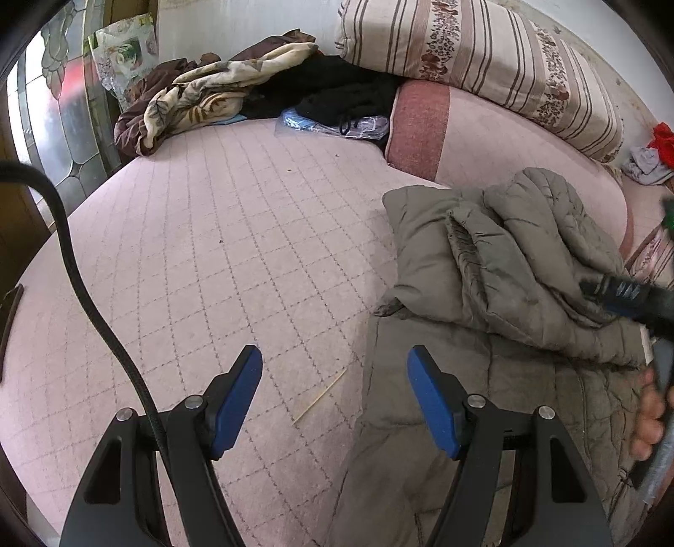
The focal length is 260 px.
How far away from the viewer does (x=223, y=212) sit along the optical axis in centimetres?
28.2

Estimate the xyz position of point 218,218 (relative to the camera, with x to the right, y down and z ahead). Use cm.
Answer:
(-13.7, -7.4, 27.4)

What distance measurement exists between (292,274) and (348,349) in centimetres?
8.6

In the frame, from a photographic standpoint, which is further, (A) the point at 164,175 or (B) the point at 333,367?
(A) the point at 164,175

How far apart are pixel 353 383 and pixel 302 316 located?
0.225ft

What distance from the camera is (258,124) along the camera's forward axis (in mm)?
456

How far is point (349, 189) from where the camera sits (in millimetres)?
345

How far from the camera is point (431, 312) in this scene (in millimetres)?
183

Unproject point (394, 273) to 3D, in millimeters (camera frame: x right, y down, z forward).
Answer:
(59, -8, 255)

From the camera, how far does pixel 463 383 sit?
0.150m

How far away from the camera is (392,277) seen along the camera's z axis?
9.89 inches

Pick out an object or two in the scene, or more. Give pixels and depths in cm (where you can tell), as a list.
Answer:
- crumpled patterned blanket (202, 93): 38.5 cm
- plastic bag (366, 128): 45.8 cm
- grey-green quilted jacket (506, 274): 16.3 cm
- thin stick (320, 396): 16.9 cm
- black cable (72, 261)
- striped pillow (476, 59)

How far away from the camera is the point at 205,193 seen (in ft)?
0.995

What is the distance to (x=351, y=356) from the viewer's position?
192 mm

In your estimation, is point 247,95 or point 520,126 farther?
point 247,95

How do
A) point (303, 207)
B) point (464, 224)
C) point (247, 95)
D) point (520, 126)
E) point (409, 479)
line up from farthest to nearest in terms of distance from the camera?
1. point (247, 95)
2. point (520, 126)
3. point (303, 207)
4. point (464, 224)
5. point (409, 479)

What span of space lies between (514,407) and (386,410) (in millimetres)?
107

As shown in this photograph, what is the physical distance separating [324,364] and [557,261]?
0.217 metres
